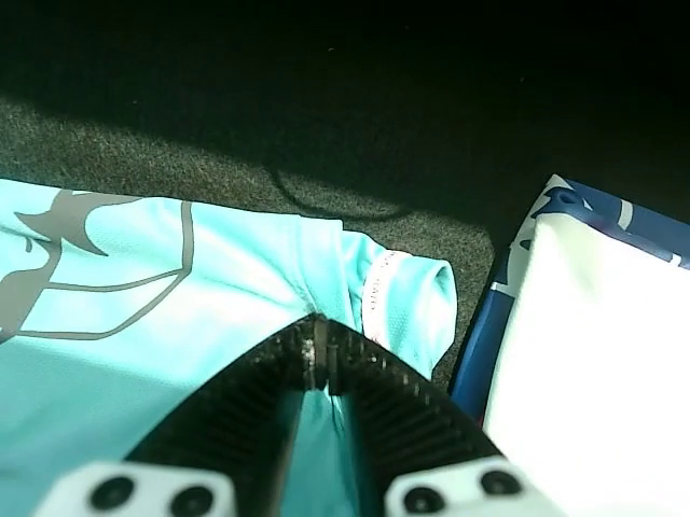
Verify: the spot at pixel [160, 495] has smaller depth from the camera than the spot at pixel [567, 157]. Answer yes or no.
Yes

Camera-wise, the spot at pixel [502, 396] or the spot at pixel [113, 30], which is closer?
Pretty sure it's the spot at pixel [502, 396].

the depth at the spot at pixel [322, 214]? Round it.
Roughly 0.23 m.

